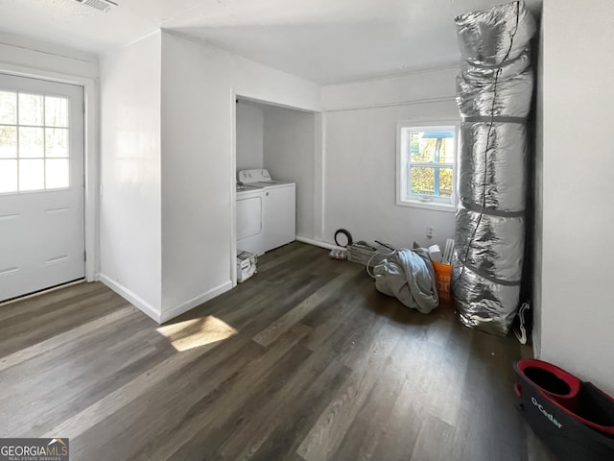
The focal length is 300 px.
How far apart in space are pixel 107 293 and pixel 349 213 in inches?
123

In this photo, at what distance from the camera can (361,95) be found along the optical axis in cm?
409

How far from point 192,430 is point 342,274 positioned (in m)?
2.43

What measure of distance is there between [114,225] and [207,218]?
3.36 feet

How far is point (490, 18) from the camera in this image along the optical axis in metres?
2.04

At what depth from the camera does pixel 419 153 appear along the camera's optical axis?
12.9 ft

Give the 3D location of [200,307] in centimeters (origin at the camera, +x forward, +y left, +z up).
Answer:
(286, 100, -73)

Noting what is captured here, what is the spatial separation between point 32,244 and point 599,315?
4473 mm

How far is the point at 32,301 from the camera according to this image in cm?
291

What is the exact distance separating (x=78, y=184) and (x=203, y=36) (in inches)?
80.4

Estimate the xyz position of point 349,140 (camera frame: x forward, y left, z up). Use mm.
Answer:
(4324, -605, 1272)

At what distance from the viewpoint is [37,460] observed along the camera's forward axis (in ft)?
4.71

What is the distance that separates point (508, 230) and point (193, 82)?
9.26ft

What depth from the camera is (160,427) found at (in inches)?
62.5

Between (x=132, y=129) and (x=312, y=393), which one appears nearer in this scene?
(x=312, y=393)

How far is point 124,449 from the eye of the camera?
146cm

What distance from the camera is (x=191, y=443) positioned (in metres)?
1.50

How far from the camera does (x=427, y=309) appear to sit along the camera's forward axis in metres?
2.80

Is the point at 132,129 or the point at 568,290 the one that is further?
the point at 132,129

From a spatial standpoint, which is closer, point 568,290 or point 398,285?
point 568,290

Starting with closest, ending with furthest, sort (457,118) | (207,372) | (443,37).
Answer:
(207,372) < (443,37) < (457,118)

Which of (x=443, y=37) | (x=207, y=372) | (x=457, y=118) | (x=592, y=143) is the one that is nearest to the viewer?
(x=592, y=143)

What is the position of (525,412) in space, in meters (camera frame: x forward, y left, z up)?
(1.66, -1.19, -0.99)
